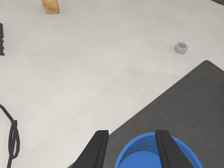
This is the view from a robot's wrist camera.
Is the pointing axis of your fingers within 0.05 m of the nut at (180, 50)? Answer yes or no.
No.
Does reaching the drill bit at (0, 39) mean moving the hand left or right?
Left.
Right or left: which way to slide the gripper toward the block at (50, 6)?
Left.
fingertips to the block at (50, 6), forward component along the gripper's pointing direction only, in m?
0.327 m.
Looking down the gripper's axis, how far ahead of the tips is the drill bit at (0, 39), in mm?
237 mm.
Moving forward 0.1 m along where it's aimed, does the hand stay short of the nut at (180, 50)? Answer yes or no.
Yes.
